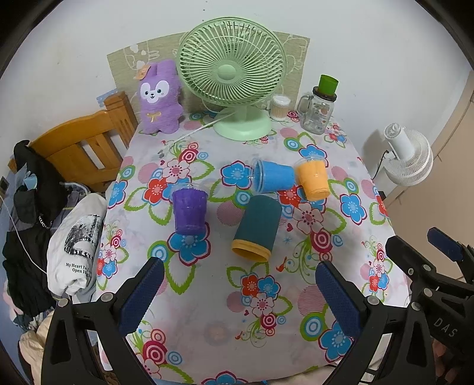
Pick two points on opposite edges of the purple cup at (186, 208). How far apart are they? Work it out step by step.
Physical size ≈ 6.0 cm
Edge pixels: (173, 209), (206, 208)
Size in the image = √((206 − 173)² + (209 − 208)²) = 33 px
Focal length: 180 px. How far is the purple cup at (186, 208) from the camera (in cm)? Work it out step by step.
Distance = focal length × physical size / size in the image = 180 × 6.0 / 33 = 32.7 cm
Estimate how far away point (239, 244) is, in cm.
28.2
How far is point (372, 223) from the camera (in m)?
0.36
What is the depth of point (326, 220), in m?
0.36
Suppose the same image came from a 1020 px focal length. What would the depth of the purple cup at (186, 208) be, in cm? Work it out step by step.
Distance = focal length × physical size / size in the image = 1020 × 6.0 / 33 = 185.5 cm
